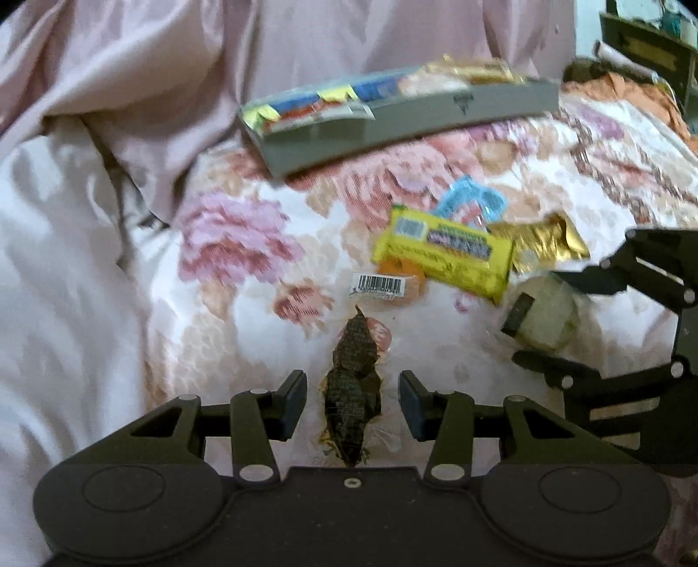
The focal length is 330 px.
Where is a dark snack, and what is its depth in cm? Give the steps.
Position in the image: (352, 396)
Opposite edges: (326, 386), (379, 386)
Apparent size = 379 - 326 = 53 px
Real size ≈ 2.4 cm
Depth = focal length * real size / apparent size = 330 * 2.4 / 53 = 14.9 cm
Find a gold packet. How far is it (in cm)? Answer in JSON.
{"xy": [551, 240], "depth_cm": 25.0}
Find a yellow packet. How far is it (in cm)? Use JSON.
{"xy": [461, 257], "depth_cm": 23.9}
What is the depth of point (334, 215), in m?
0.275
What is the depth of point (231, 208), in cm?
25.3
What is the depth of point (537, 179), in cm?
30.8
